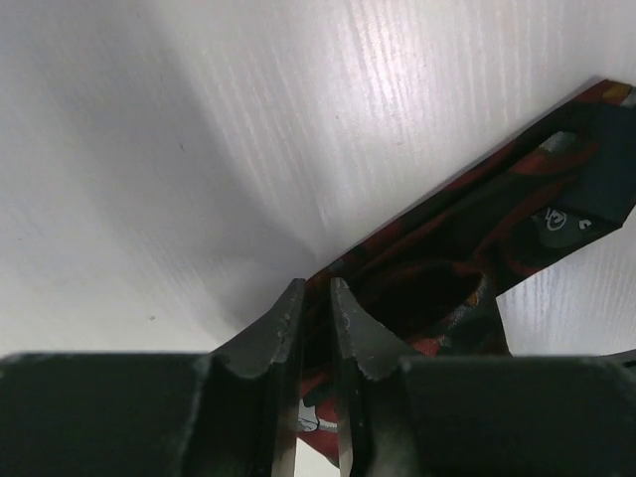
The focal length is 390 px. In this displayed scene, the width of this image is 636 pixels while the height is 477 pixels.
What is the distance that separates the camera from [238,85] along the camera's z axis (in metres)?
0.12

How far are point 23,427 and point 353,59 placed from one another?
0.12 meters

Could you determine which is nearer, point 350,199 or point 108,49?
point 108,49

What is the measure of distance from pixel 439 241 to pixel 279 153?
0.237 ft

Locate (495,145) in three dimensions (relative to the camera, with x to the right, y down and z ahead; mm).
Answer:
(71, -37, 155)

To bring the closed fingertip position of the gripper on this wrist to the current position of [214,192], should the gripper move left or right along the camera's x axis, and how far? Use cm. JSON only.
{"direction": "left", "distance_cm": 3.6}

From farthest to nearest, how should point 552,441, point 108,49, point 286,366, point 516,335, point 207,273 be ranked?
point 516,335
point 207,273
point 108,49
point 286,366
point 552,441

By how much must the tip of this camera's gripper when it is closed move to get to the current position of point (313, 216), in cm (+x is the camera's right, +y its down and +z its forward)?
(0.0, -2.6, 0.4)

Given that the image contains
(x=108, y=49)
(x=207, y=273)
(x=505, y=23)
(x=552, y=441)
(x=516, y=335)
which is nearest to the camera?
(x=552, y=441)

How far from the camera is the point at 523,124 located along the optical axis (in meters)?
0.15

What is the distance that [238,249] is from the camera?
153 millimetres

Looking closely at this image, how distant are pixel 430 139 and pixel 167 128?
9.4 cm

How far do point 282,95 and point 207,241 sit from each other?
61mm

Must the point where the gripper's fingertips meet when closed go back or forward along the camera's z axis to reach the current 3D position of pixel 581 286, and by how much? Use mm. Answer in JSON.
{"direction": "forward", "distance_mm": 65}

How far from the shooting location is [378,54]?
0.13 metres

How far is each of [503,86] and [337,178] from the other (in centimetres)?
7.0

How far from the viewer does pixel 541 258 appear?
0.553ft

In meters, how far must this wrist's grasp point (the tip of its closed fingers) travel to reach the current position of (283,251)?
0.02

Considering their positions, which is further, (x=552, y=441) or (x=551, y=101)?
(x=551, y=101)

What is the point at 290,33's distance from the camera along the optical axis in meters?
0.12

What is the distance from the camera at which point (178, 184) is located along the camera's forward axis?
13.4 cm

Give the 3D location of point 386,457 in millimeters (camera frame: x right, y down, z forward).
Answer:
(9, 28, 49)

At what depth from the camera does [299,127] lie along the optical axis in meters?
0.13

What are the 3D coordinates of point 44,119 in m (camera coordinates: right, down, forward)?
(-0.082, -0.035, 0.115)

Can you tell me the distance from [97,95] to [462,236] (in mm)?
137

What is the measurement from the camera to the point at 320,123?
13.4 centimetres

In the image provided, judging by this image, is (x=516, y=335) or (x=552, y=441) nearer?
(x=552, y=441)
